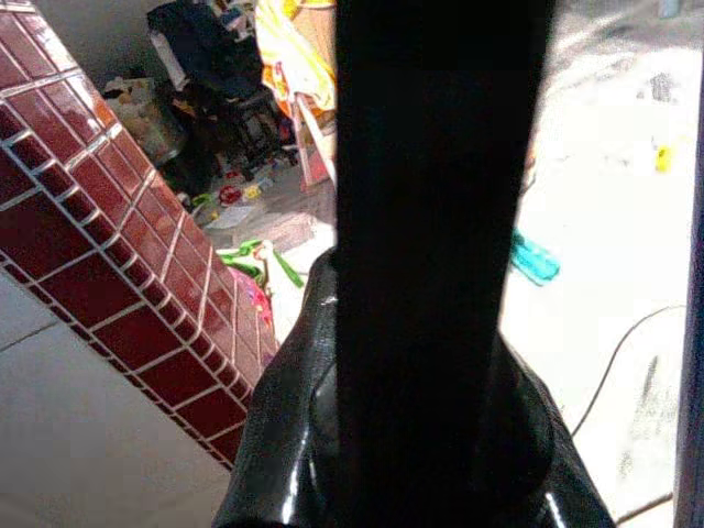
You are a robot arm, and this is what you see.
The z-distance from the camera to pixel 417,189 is 4 cm.
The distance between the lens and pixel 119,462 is 41 cm.
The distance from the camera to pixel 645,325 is 92 cm.
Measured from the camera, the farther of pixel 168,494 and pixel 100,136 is pixel 168,494.
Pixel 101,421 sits 38 cm from the camera.
